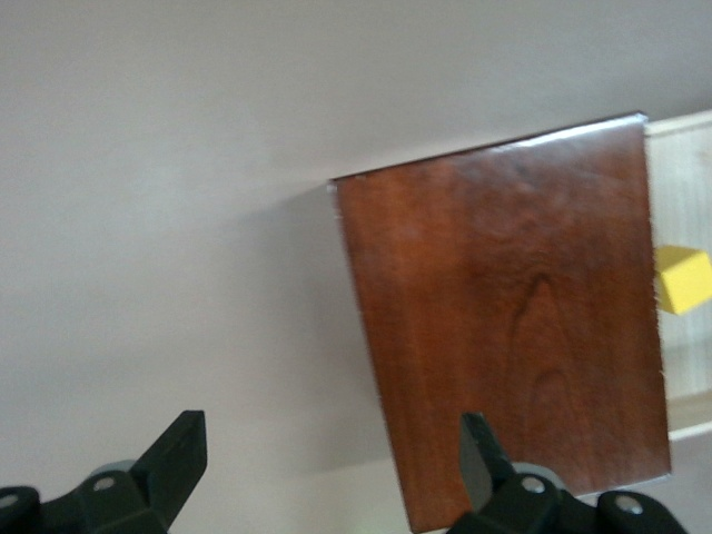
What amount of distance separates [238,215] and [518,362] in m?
0.381

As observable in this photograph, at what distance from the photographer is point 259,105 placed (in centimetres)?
53.4

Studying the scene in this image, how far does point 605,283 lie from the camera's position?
369 millimetres

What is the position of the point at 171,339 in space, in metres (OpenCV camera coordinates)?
(-0.258, 0.094, 0.591)

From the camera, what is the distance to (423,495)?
40.7cm

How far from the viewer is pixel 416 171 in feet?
1.136

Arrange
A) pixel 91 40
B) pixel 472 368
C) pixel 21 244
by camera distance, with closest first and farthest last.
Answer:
pixel 472 368
pixel 91 40
pixel 21 244

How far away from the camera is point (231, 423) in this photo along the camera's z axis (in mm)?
618

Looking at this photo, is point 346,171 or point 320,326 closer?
point 346,171

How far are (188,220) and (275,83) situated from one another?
0.206 meters

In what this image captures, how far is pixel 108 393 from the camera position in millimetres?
604

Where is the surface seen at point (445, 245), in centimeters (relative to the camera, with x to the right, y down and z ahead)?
(7.1, -2.2, 35.9)

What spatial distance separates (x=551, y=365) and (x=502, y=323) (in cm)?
6.2

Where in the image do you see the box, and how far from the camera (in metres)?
(513,335), 0.376 metres

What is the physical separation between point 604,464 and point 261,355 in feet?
1.383

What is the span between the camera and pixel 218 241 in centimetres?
56.7

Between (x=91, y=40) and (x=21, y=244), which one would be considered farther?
(x=21, y=244)

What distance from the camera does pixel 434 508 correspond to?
411mm

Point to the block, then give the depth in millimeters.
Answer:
(680, 278), 431 millimeters
